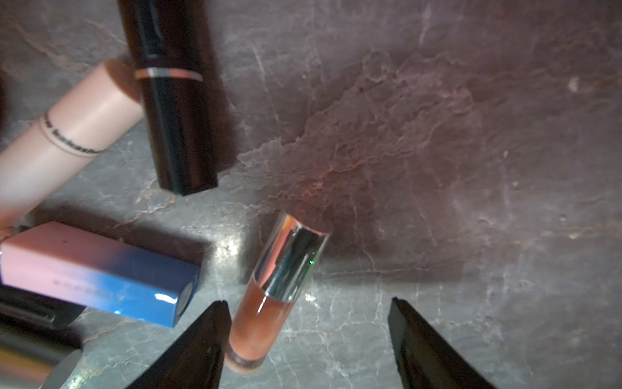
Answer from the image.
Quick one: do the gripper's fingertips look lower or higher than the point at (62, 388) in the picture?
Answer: Higher.
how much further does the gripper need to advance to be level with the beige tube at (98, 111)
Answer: 1.4 centimeters.
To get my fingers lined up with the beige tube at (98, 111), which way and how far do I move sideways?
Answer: 7.2 centimeters left.
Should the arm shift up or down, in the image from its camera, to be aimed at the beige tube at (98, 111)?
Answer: Up.
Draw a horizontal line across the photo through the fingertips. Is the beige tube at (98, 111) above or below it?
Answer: Above.
